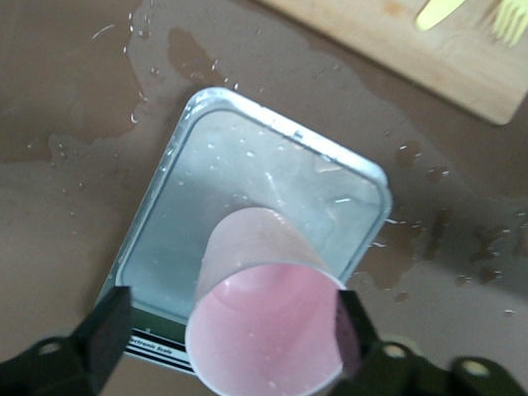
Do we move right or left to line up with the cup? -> right
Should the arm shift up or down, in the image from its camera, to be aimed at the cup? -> down
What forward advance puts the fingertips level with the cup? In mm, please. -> 48
